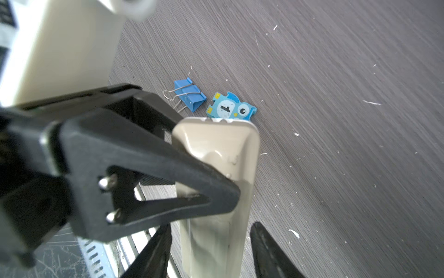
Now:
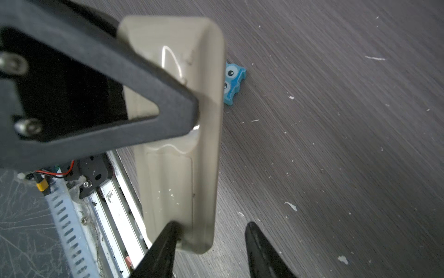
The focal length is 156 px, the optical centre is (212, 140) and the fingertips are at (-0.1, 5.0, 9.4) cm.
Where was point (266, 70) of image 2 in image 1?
[274, 107]
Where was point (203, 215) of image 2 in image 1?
[234, 259]
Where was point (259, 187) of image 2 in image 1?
[266, 215]
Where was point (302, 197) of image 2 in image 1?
[304, 225]
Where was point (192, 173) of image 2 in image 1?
[229, 232]
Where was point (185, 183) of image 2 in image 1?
[223, 239]
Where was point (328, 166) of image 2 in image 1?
[327, 199]
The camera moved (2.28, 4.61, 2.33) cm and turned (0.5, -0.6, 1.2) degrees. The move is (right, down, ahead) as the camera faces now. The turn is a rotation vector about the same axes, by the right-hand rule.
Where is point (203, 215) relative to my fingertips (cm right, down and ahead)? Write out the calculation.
Same point in image 1: (234, 259)
Lens distortion: small, but non-square pixels can throw off triangulation
Estimated depth ≈ 8.8 cm
Right of the camera ≈ -0.5 cm
Down from the camera ≈ 3.9 cm
Offset = (right, down, depth) - fingertips = (-0.5, 3.9, 8.8) - (-0.1, 5.0, 9.4) = (-0.4, -1.1, -0.6) cm
Would closing now pinch that exact spot? maybe
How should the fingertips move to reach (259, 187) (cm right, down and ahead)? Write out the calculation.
Same point in image 1: (266, 215)
Lens distortion: small, but non-square pixels can throw off triangulation
Estimated depth ≈ 20.6 cm
Right of the camera ≈ 6.2 cm
Down from the camera ≈ 5.9 cm
Offset = (right, down, depth) - fingertips = (6.2, 5.9, 20.6) - (-0.1, 5.0, 9.4) = (6.3, 0.9, 11.2) cm
Would closing now pinch that exact spot? no
